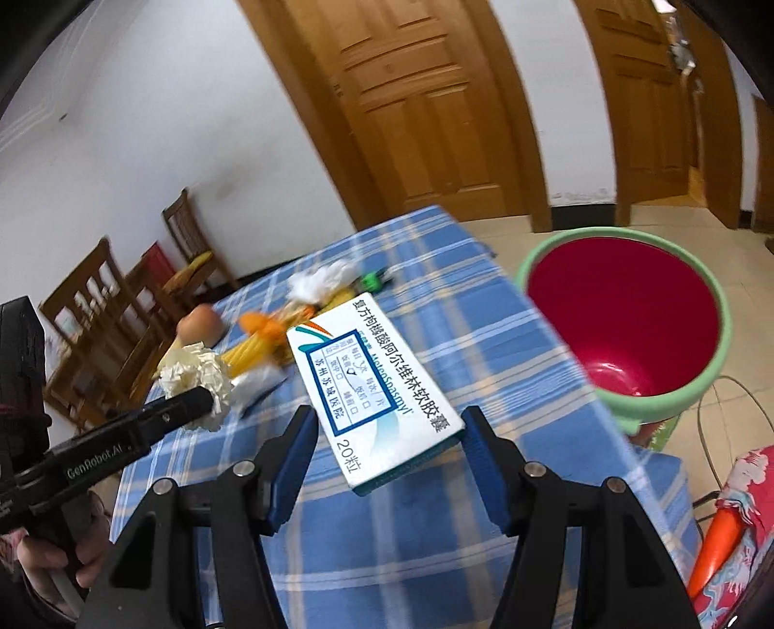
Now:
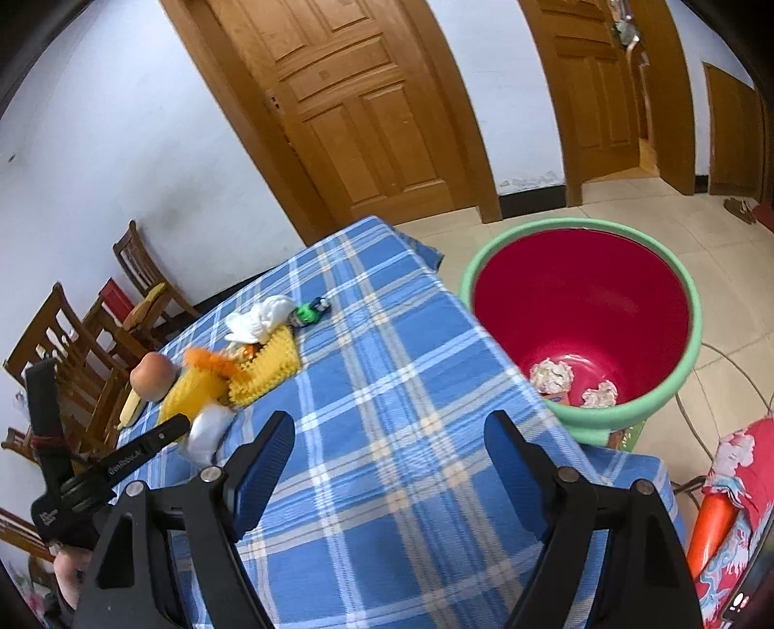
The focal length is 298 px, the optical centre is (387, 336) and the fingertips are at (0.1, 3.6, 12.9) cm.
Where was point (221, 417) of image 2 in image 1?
[267, 376]
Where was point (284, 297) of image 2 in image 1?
[350, 264]
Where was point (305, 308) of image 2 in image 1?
[369, 277]
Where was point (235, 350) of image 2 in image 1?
[293, 310]
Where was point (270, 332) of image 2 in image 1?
[332, 295]
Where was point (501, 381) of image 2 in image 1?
[551, 357]
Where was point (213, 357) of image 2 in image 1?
[265, 318]
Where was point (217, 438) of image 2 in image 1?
[258, 394]
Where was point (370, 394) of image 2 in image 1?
[428, 357]
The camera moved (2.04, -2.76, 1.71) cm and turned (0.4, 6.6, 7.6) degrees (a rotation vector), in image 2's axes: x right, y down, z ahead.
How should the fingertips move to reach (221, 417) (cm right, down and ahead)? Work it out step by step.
In image 1: (267, 376)
Lens distortion: too large to triangulate
Estimated depth ≈ 23.8 cm
Right of the camera ≈ -15.4 cm
Down from the camera ≈ 7.6 cm
From the fingertips = (right, down, depth) - fingertips = (-15.4, 7.6, 23.8) - (0.1, 3.6, 12.9) = (-15.5, 4.0, 10.9) cm
Would the fingertips close on that exact spot? no
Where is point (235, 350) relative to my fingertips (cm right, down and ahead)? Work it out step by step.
In image 1: (293, 310)
Lens distortion: too large to triangulate
Estimated depth ≈ 29.4 cm
Right of the camera ≈ -16.6 cm
Down from the camera ≈ 1.5 cm
From the fingertips = (right, down, depth) - fingertips = (-16.6, 1.5, 29.4) - (0.1, 3.6, 12.9) = (-16.7, -2.1, 16.5) cm
Would the fingertips close on that exact spot? no
